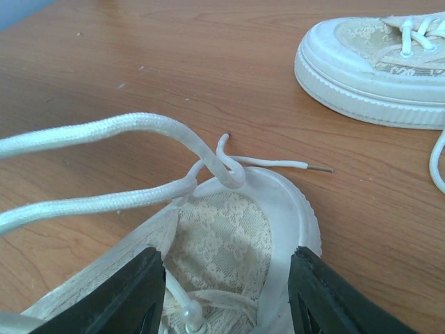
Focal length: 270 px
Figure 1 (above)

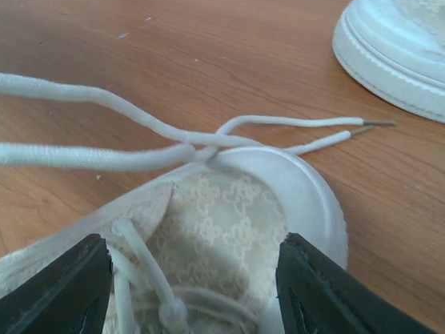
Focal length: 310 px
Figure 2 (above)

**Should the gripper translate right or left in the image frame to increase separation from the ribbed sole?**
Left

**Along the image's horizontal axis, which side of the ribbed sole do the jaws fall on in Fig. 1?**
Left

